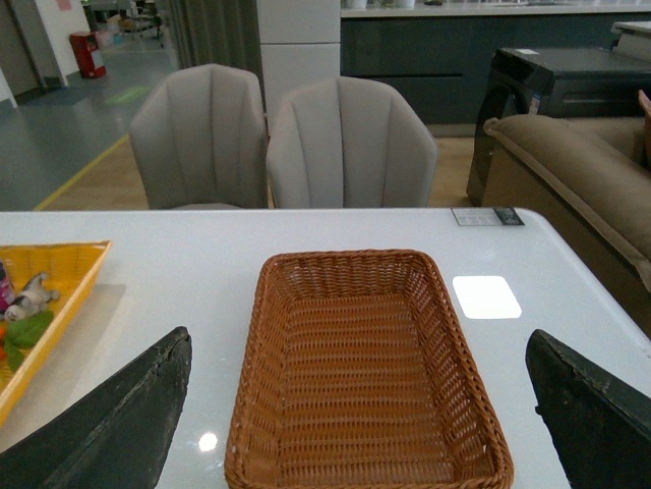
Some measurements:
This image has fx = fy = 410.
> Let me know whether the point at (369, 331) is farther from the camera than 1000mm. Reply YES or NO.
NO.
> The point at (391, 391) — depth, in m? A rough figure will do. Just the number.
0.47
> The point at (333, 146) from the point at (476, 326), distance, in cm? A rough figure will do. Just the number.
68
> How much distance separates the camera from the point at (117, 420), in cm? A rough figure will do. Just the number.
7
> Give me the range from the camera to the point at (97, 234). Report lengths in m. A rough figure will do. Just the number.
0.78
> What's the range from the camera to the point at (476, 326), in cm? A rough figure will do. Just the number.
56
